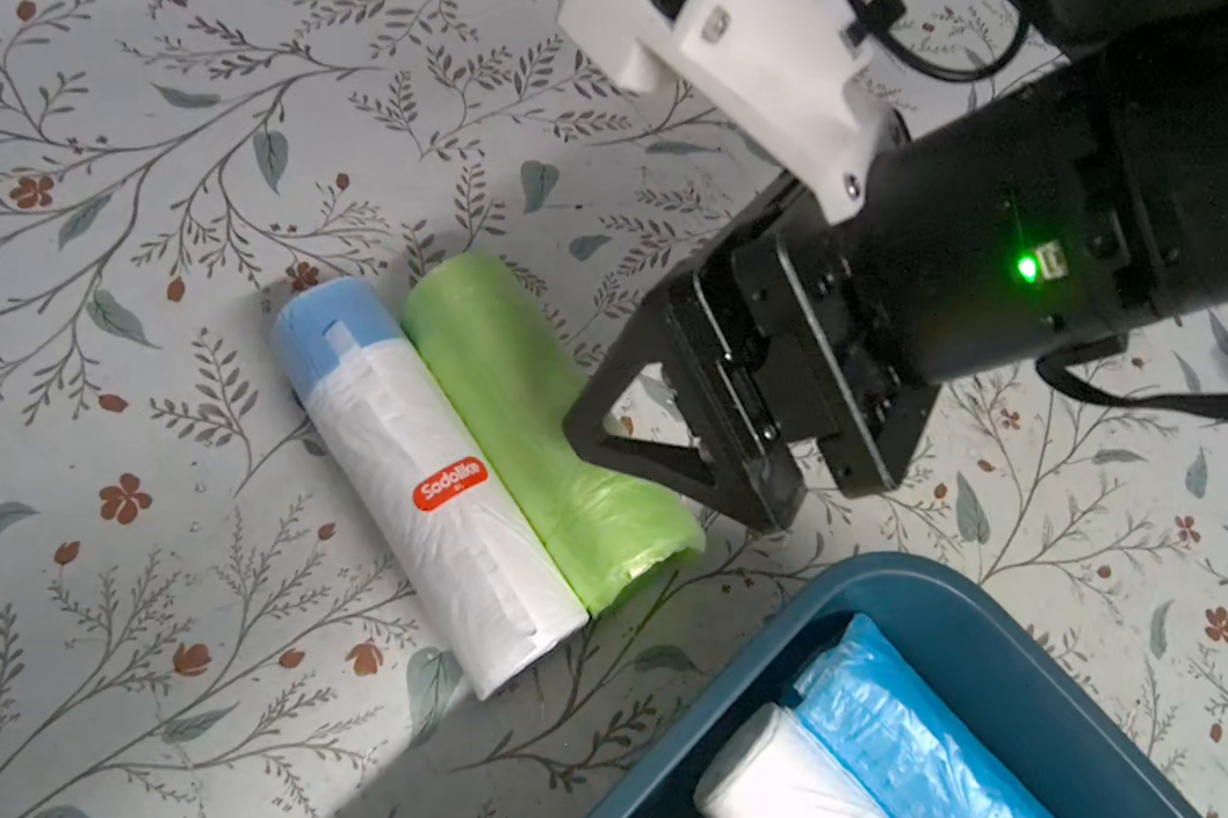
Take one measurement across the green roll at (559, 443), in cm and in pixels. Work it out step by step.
True size ≈ 12.9 cm
Edge pixels: (440, 265), (646, 572)
Apparent size = √((646 - 440)² + (572 - 265)²) = 370 px
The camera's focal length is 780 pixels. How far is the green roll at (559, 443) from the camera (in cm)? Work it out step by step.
Distance = focal length · true size / apparent size = 780 · 12.9 / 370 = 27.2 cm
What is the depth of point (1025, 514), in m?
0.369
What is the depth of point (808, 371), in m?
0.175
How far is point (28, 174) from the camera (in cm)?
31.0
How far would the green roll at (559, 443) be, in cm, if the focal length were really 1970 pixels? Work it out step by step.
Distance = focal length · true size / apparent size = 1970 · 12.9 / 370 = 68.7 cm
